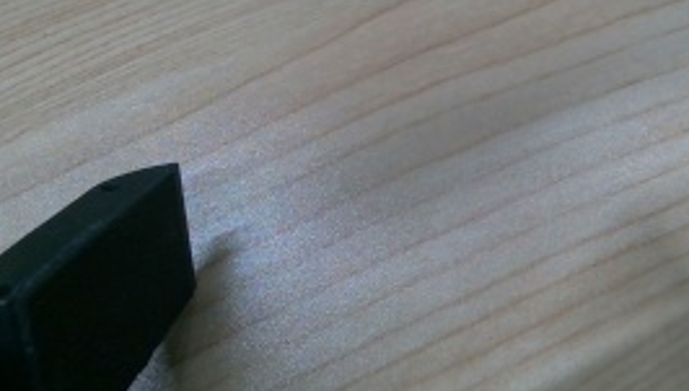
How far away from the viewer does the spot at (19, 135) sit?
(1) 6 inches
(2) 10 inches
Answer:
1
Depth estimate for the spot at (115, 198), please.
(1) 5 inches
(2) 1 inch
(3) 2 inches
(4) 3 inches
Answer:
4
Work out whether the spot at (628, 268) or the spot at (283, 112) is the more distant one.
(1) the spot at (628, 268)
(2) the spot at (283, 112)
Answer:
2
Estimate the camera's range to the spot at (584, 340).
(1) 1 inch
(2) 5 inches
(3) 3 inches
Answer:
2
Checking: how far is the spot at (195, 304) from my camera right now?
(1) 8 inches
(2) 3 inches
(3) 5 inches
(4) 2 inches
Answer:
3
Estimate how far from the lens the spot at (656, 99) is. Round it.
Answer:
6 inches.
